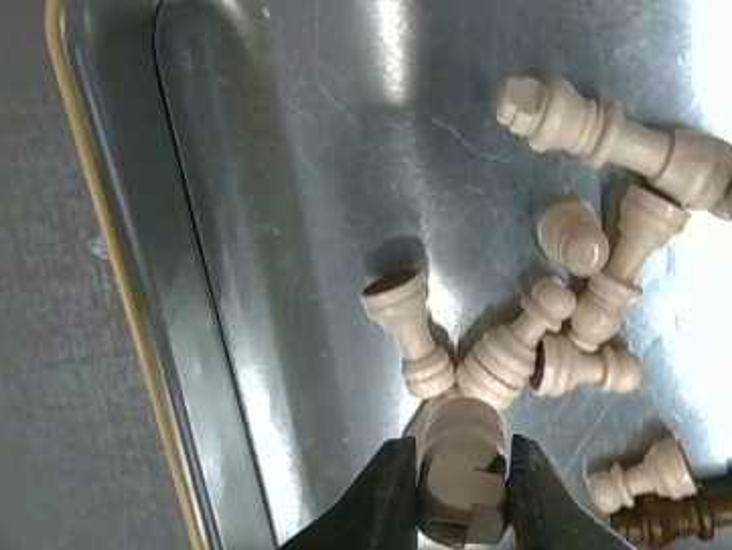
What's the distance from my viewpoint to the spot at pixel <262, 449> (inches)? 8.8 in, roughly.
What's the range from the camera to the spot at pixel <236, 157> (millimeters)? Close to 205 mm.
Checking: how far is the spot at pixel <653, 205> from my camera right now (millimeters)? Estimated at 181 mm.
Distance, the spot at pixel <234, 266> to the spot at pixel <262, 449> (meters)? Somewhere around 0.053 m.
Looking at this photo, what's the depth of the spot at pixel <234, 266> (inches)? Somewhere near 8.3 in.
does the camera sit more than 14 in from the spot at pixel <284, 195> nope
